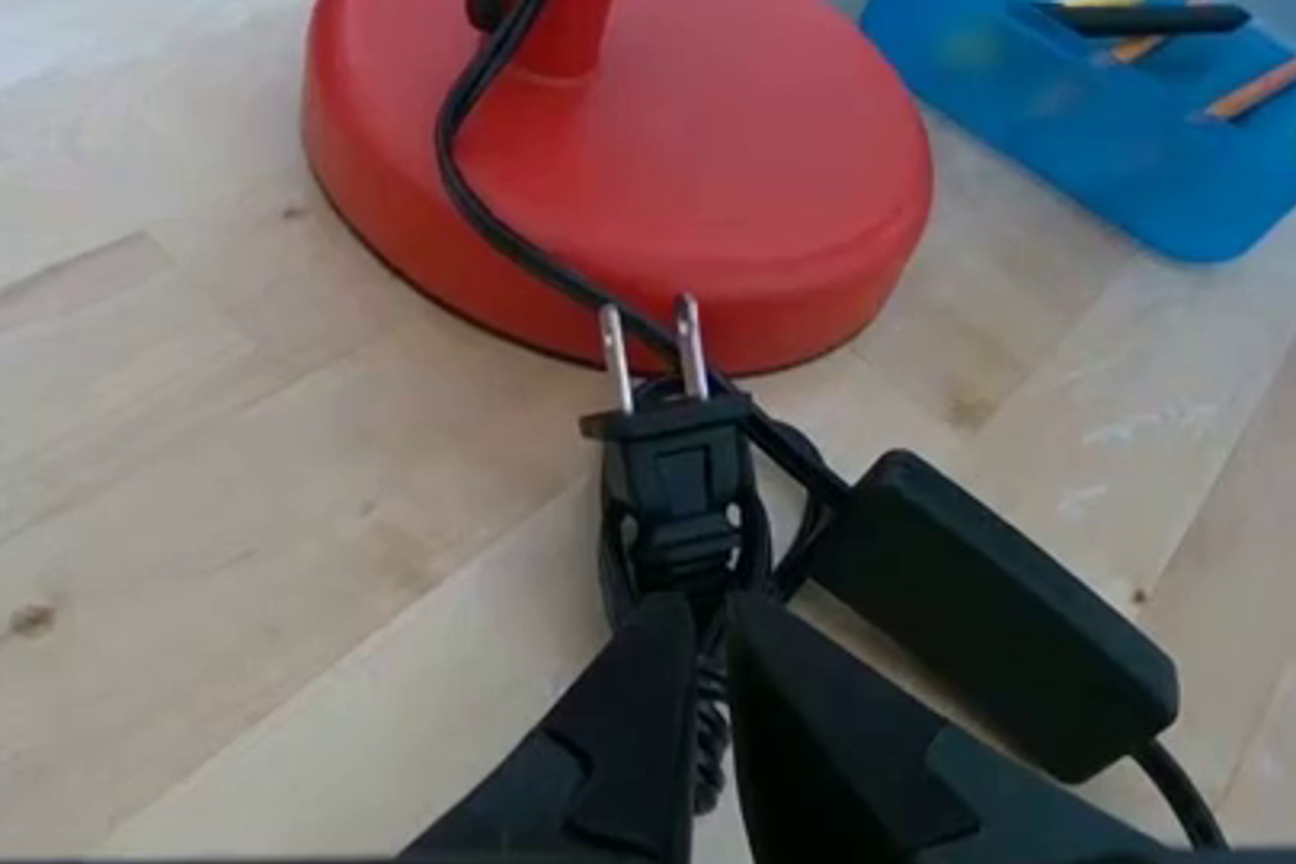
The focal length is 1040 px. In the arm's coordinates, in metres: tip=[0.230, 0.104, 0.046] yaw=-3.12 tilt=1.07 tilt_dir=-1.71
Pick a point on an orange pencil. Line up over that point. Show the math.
Orange pencil: at (1294, 68)
Spot straight below the gripper: (563, 815)
Offset right in the picture ≈ 0.251 m
Offset up in the picture ≈ 0.281 m
Picture right, in the arm's axes = (cos(yaw), sin(yaw)) = (cos(-3.12), sin(-3.12)) = (-1.000, -0.022)
Picture up, in the arm's axes = (-sin(yaw), cos(yaw)) = (0.022, -1.000)
Move = offset right * picture right + offset up * picture up = 0.251 * (-1.000, -0.022) + 0.281 * (0.022, -1.000) = (-0.245, -0.287) m
New position = tip + move = (0.230, 0.104) + (-0.245, -0.287) = (-0.015, -0.183) m
Length of the move = sqrt((-0.245)^2 + (-0.287)^2) = 0.377 m
Already lined up (within 0.02 m)? 0.377 >= 0.02, so no
